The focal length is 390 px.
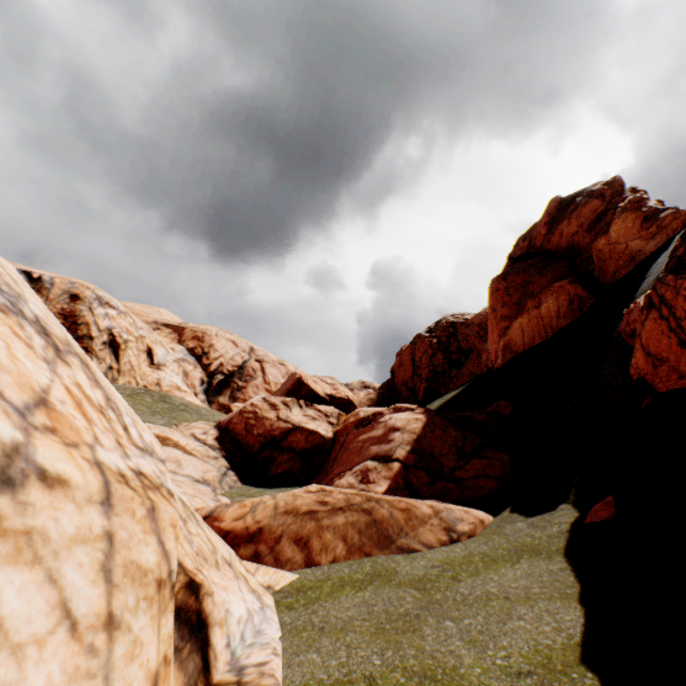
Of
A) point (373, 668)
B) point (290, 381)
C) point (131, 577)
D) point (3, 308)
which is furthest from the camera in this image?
point (290, 381)

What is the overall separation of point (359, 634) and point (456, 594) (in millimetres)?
1924

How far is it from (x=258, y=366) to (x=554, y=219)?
56.7 metres

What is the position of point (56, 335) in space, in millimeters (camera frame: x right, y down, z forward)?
(-2906, -75, 3911)

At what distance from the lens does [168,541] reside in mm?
3605

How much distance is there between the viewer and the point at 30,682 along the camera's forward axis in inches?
82.4

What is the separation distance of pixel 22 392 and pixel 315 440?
17472 millimetres

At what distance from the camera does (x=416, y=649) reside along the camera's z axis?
5.59 m

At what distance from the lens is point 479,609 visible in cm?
642

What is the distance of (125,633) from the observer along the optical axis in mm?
2804

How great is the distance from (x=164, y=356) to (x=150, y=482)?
2266 inches

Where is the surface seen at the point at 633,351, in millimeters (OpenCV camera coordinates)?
(7803, 223, 10831)

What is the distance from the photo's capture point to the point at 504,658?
5.32 m

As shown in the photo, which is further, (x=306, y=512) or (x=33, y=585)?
(x=306, y=512)

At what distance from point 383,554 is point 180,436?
13.0m

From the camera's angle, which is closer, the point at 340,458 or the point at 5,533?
the point at 5,533

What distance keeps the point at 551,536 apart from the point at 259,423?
1476 cm

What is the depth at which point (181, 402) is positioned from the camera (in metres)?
39.6

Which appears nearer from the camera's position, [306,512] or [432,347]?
[306,512]

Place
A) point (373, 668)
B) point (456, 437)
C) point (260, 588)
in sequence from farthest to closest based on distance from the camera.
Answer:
1. point (456, 437)
2. point (260, 588)
3. point (373, 668)

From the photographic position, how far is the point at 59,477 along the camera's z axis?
2.66m

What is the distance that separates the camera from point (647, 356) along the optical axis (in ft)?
33.3

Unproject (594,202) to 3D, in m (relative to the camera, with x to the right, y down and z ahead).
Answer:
(13.61, -7.63, 21.43)
